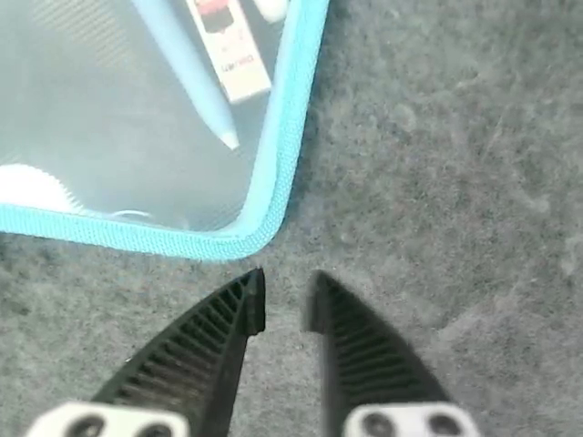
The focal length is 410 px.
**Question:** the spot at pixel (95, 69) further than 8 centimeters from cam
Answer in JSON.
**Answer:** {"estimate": true}

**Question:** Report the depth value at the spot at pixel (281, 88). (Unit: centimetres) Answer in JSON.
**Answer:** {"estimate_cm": 15.6}

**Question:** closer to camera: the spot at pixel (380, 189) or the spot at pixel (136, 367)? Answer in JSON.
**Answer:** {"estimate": "spot at pixel (136, 367)"}

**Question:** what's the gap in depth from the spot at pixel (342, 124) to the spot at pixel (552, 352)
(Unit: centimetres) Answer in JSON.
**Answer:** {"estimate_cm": 2.4}

